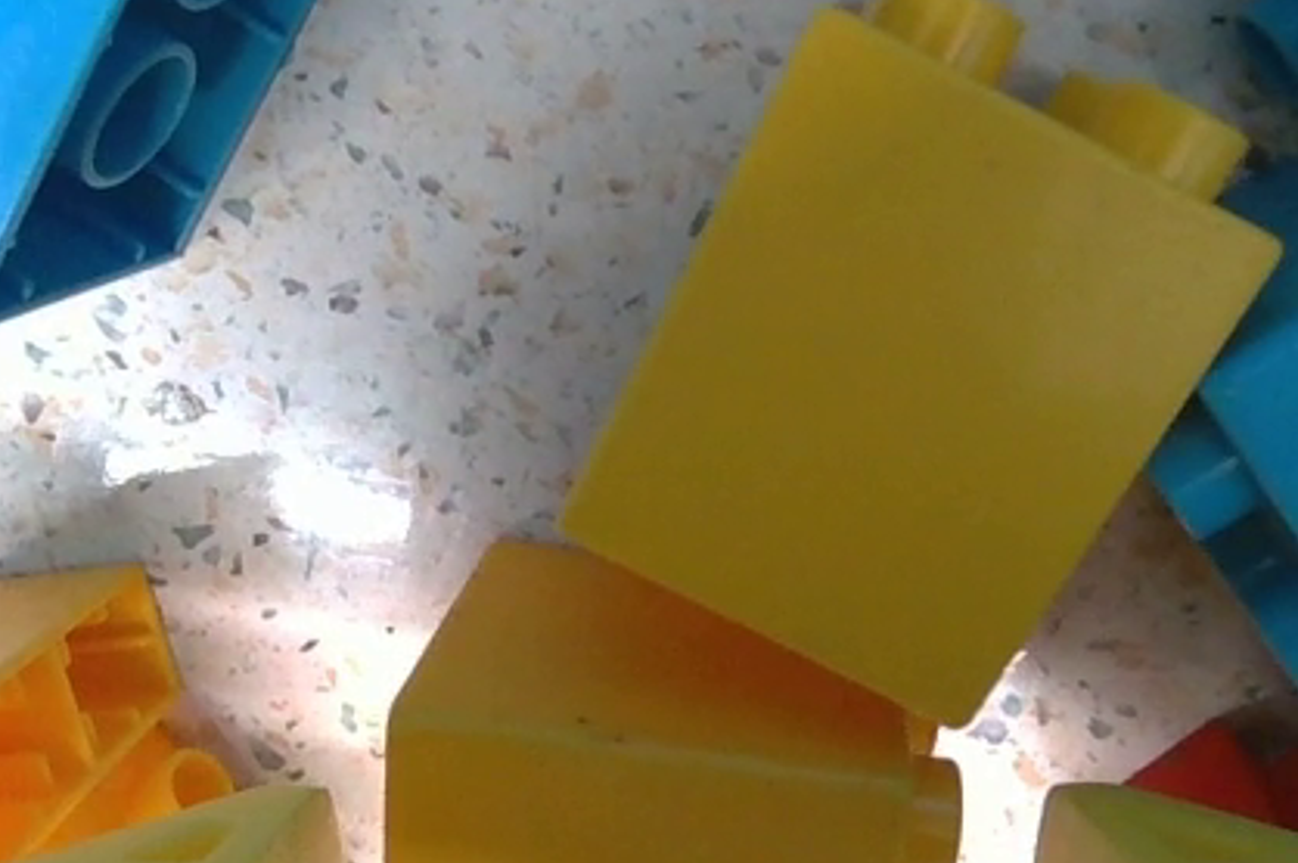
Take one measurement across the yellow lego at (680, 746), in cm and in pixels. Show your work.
Actual span ~ 4.2 cm
Edges: (395, 700), (959, 791)
Span in the image = sqrt((959 - 395)**2 + (791 - 700)**2) = 571 px
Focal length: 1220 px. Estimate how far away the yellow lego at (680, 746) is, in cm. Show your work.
Depth = focal length * actual span / span in the image = 1220 * 4.2 / 571 = 9.0 cm
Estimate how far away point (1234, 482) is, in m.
0.080
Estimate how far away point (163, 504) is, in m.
0.121
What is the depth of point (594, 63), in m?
0.104
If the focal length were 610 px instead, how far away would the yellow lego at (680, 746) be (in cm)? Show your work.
Depth = focal length * actual span / span in the image = 610 * 4.2 / 571 = 4.5 cm
